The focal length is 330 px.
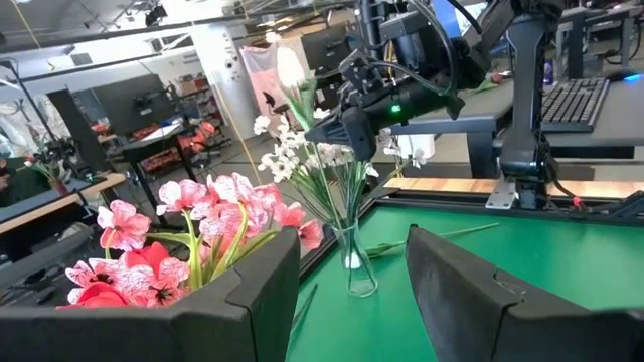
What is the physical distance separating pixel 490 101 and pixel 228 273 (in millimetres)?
1092

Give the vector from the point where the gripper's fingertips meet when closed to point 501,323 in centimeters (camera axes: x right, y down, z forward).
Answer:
(2.2, 0.6, -5.1)

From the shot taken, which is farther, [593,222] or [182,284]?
[593,222]

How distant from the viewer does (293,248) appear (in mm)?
89

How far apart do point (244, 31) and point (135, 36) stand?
1694 mm

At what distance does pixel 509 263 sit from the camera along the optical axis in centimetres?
56.0

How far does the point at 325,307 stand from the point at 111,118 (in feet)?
9.436

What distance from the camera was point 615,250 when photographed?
1.711ft

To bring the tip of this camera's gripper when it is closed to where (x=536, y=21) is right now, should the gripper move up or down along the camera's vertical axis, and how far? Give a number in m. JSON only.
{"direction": "up", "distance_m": 0.287}

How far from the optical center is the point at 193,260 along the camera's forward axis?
7.92 inches

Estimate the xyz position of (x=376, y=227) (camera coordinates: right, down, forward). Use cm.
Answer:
(12.5, 10.6, 78.6)

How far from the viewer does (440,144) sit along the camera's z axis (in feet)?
11.269

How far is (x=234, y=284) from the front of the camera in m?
0.066

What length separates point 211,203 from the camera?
0.194 metres

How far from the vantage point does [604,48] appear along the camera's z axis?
3.584 metres

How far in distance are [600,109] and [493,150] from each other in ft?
1.000

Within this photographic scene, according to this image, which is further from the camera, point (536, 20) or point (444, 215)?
point (444, 215)

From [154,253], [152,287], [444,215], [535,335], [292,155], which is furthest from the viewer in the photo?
[444,215]

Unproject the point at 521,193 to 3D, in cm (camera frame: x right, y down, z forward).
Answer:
(40.3, 2.0, 66.3)

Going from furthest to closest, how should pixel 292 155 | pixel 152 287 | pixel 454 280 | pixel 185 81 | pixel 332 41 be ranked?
pixel 185 81
pixel 332 41
pixel 292 155
pixel 152 287
pixel 454 280

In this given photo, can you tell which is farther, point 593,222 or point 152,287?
point 593,222

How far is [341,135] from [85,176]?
2.990 metres

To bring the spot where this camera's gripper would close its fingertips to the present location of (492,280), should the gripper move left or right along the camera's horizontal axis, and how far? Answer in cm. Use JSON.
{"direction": "right", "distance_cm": 2.5}

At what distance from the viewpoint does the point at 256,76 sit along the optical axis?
18.412 feet

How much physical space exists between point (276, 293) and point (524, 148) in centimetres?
67.2

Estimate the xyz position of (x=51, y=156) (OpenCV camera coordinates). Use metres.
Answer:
(-2.209, -0.222, 2.607)

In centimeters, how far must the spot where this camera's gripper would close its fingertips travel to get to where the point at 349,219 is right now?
43.8
